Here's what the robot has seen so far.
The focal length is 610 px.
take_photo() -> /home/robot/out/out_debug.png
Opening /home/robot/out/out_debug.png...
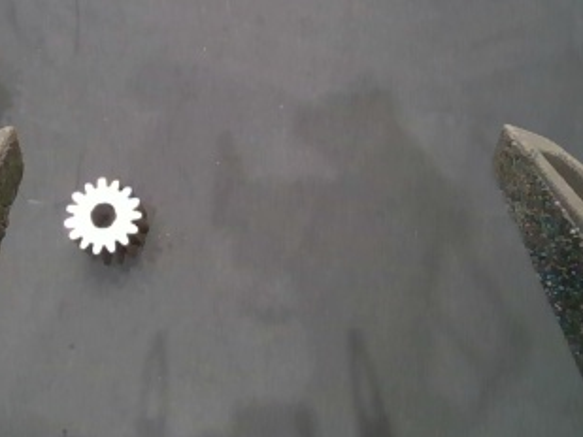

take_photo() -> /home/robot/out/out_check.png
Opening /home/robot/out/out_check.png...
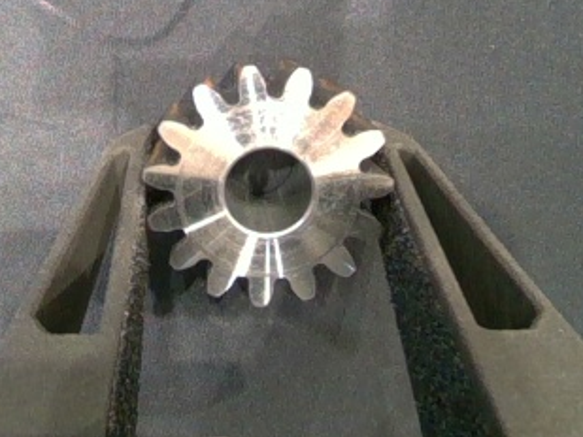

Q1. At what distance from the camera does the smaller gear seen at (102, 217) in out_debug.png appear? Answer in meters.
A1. The camera depth at the smaller gear seen at (102, 217) in out_debug.png is 0.334 m.

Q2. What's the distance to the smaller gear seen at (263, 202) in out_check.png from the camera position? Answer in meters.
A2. From where the picture was taken, the smaller gear seen at (263, 202) in out_check.png is about 0.104 m away.

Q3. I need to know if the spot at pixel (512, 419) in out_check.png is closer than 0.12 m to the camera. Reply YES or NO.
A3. YES

